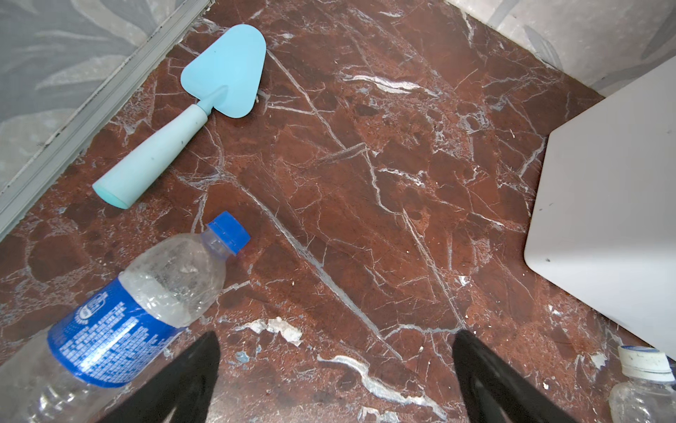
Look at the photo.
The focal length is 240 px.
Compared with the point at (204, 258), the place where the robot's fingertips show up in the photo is lower.
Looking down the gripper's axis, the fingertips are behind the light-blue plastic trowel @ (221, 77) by 20.6cm.
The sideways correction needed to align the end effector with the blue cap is 7.9cm to the left.
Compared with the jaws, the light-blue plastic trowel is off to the left.
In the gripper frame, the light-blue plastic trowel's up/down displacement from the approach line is 9.3cm up.
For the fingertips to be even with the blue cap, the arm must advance 9.4cm.
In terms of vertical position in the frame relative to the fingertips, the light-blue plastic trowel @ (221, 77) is further up.
